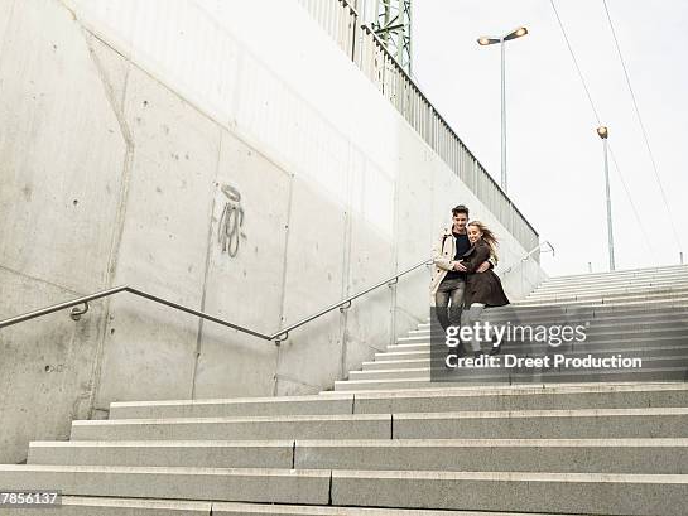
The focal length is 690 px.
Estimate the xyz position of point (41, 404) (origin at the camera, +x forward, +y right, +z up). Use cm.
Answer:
(451, -194, -94)

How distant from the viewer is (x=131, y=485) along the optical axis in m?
3.55

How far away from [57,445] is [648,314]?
5515mm

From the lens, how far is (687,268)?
1053 cm

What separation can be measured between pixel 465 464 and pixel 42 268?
3.05 m

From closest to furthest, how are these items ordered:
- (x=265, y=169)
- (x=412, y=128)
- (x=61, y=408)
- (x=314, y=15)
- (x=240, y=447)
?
(x=240, y=447)
(x=61, y=408)
(x=265, y=169)
(x=314, y=15)
(x=412, y=128)

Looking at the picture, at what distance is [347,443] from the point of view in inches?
137

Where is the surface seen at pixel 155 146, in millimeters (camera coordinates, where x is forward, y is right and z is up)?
(5641, -1515, 895)

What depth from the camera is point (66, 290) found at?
477 centimetres

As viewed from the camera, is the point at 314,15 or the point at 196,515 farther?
the point at 314,15

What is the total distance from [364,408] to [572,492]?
163cm

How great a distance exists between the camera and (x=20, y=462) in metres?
4.32

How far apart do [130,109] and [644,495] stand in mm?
4499

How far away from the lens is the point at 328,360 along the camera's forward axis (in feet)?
24.8

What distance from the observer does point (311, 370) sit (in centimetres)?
721

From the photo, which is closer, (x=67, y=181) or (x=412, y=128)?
(x=67, y=181)

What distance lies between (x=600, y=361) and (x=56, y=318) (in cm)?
447

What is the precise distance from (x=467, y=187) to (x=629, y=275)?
3089 mm

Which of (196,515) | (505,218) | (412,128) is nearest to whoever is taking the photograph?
(196,515)

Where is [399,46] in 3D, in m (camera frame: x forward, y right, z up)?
(16.60, 1.33, 5.07)

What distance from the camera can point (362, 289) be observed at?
844cm

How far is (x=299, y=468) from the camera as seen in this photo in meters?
3.48
